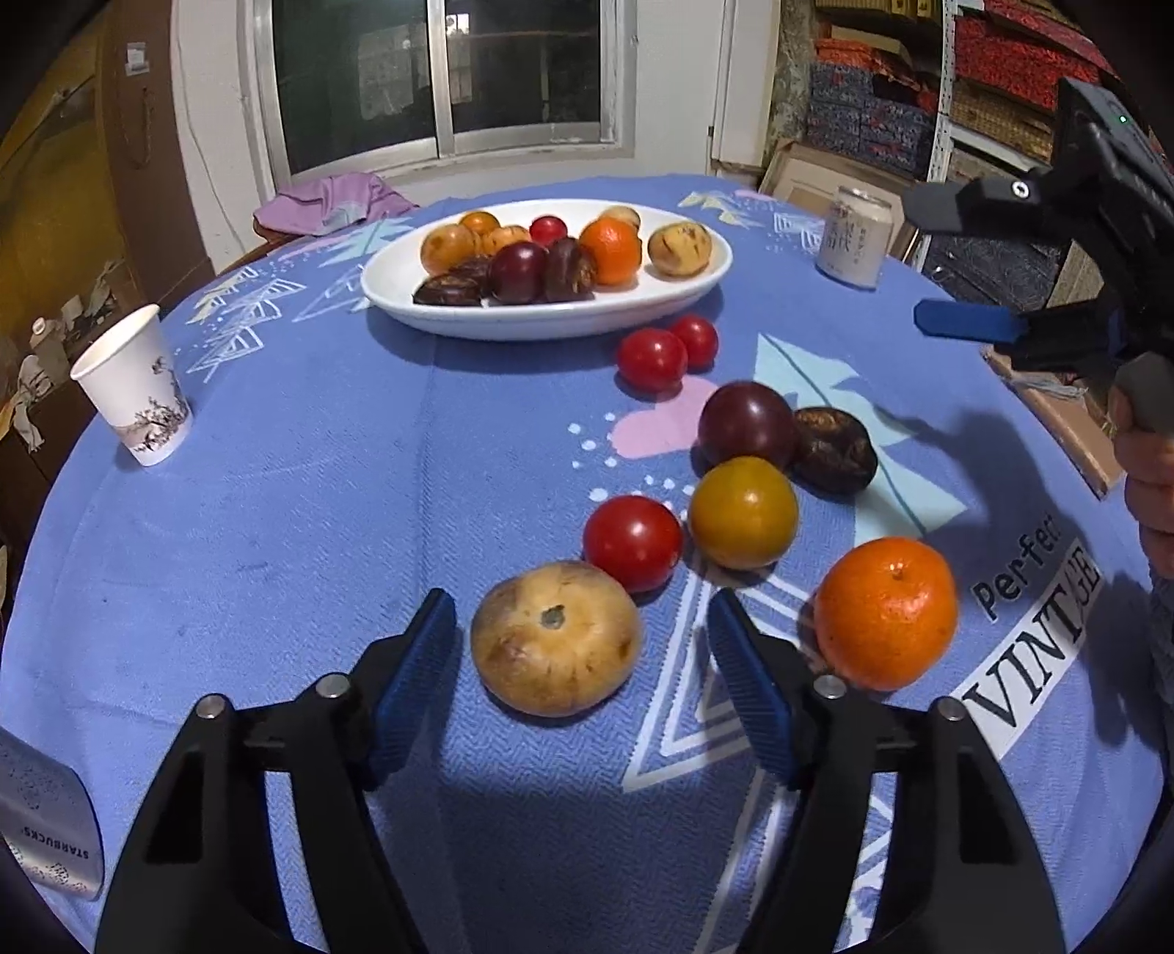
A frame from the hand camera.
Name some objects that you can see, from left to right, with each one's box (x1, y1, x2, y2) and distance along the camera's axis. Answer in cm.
1. purple cloth: [255, 173, 418, 236], 79.4 cm
2. white oval plate: [361, 199, 733, 341], 27.9 cm
3. dark brown date: [412, 274, 482, 307], 23.2 cm
4. round tan fruit: [420, 224, 478, 276], 26.6 cm
5. dark brown date: [448, 255, 492, 298], 25.9 cm
6. round tan fruit: [470, 561, 643, 718], 10.4 cm
7. round tan fruit: [480, 225, 530, 257], 28.7 cm
8. red cherry tomato: [529, 215, 569, 247], 32.3 cm
9. dark brown date: [544, 237, 597, 302], 22.7 cm
10. red cherry tomato: [583, 495, 684, 594], 12.8 cm
11. red cherry tomato: [617, 328, 688, 393], 19.6 cm
12. round tan fruit: [648, 222, 712, 277], 26.3 cm
13. red cherry tomato: [669, 314, 719, 371], 21.3 cm
14. cardboard box: [759, 139, 916, 261], 107.3 cm
15. dark brown date: [791, 407, 878, 497], 15.9 cm
16. silver beverage can: [817, 186, 894, 290], 29.0 cm

